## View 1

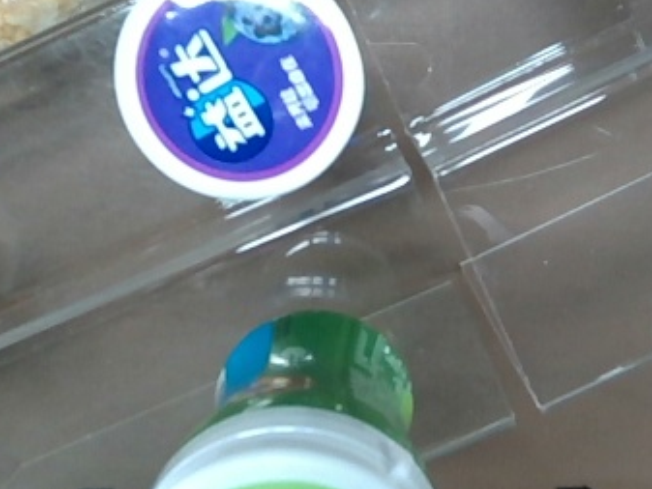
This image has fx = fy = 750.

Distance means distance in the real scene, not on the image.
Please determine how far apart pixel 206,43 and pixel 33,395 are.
26.2cm
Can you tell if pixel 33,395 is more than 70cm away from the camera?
Nope
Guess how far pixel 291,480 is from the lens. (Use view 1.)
11.7cm
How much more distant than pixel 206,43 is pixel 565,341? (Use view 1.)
18.8cm
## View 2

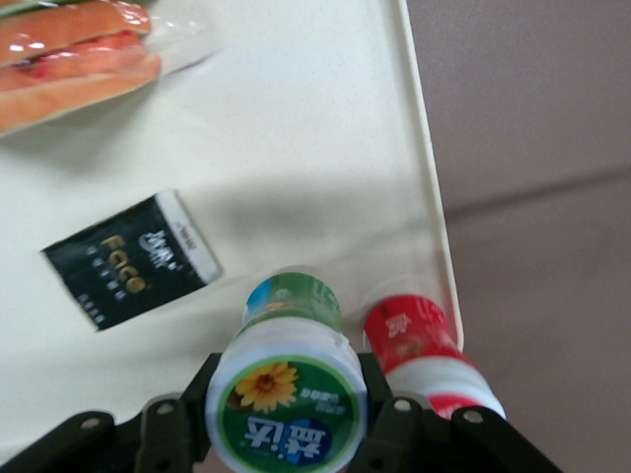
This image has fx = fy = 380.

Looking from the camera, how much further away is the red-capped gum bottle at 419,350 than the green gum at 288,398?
4.8cm
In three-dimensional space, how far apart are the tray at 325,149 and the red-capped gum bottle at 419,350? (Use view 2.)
11.0cm
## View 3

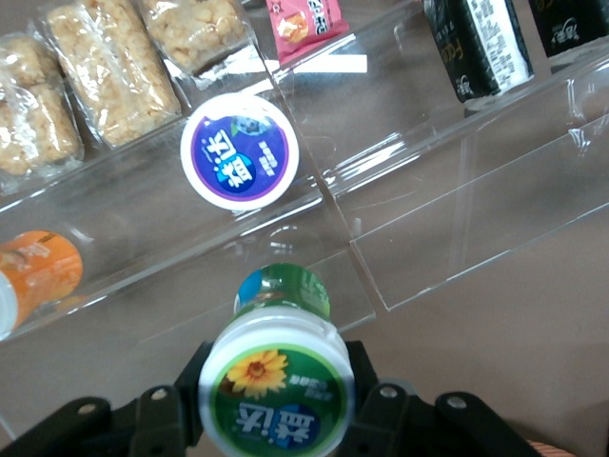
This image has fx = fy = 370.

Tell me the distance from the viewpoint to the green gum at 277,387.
12.1cm
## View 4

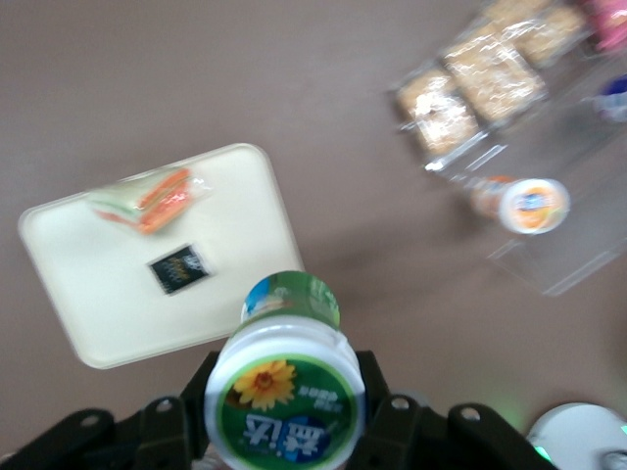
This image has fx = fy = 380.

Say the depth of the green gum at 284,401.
12.2cm
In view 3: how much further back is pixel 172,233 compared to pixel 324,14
9.2cm
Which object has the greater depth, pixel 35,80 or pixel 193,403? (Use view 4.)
Pixel 35,80
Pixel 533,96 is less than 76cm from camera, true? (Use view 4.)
Yep
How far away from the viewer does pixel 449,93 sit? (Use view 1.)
33.0cm
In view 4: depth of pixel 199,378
12.5cm
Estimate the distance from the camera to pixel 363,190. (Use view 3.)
34.5cm
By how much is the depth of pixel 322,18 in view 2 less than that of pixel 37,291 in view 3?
3.2cm
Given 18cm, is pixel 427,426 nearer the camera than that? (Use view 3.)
Yep
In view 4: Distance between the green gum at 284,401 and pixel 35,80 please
61.4cm
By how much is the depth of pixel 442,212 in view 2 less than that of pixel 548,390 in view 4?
39.3cm
